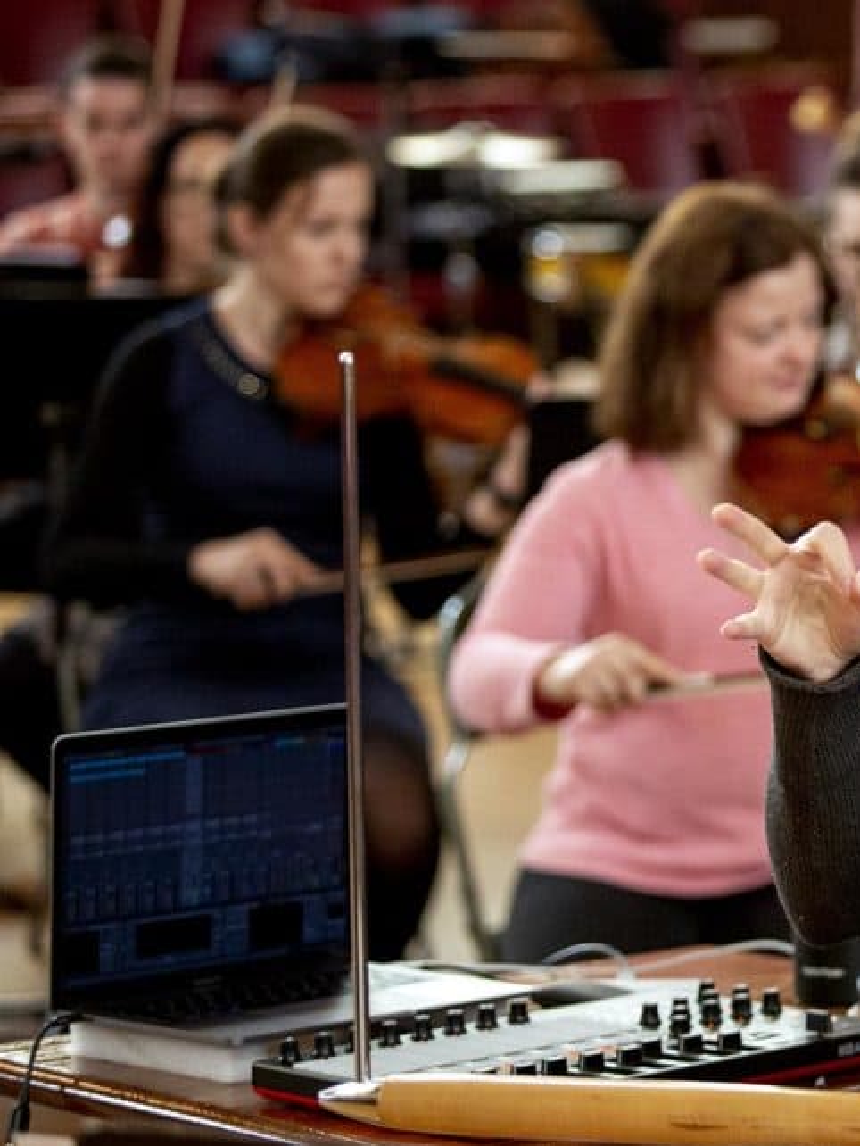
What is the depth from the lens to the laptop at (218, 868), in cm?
394.3
